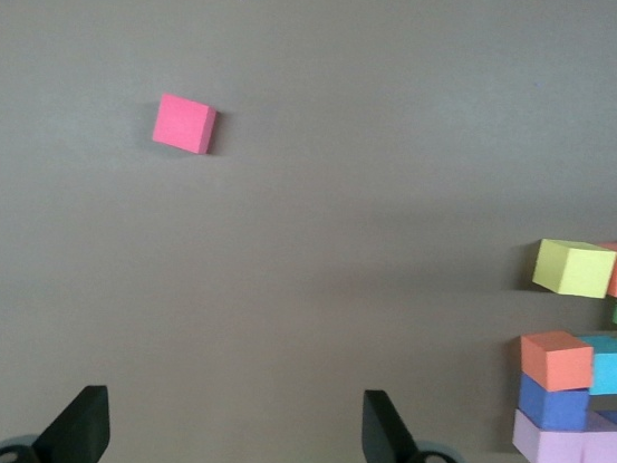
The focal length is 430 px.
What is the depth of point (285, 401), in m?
0.668
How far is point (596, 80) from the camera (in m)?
0.561
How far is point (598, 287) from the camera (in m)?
0.556
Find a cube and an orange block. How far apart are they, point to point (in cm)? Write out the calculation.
Cube: pixel (570, 267), depth ~ 55.2 cm
Orange block: pixel (556, 358), depth ~ 57.8 cm
Offset across the image ~ 12.5 cm
Depth offset = 57.8 - 55.2 = 2.6 cm
Straight-line distance = sqrt(offset across the image**2 + depth offset**2) = sqrt(12.5**2 + 2.6**2) = 12.8 cm
